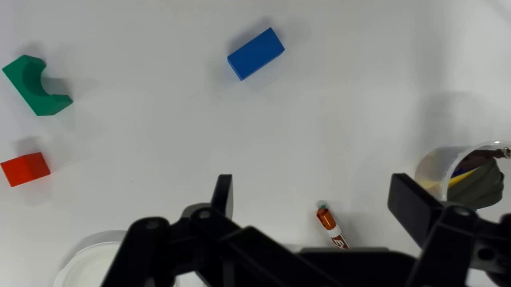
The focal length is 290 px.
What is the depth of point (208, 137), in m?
0.370
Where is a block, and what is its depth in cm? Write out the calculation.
Location: (261, 50)
Edges: (233, 69), (277, 39)
Size in pixels = √((277 - 233)² + (69 - 39)²) = 53 px
Real size ≈ 6.2 cm
Distance from the camera = focal length · real size / size in pixels = 290 · 6.2 / 53 = 33.9 cm
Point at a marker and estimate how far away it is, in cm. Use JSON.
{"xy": [323, 214], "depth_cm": 37.7}
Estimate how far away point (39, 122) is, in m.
0.356
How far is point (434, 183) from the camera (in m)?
0.348
